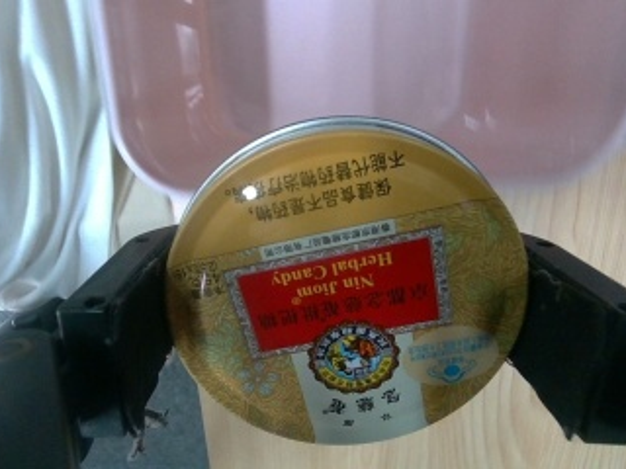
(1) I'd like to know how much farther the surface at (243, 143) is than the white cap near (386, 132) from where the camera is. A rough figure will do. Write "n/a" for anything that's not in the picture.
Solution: n/a
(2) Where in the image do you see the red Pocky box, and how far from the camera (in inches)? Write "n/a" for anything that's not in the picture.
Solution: n/a
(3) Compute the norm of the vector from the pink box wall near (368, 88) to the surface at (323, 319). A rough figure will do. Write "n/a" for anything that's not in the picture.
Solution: 8 in.
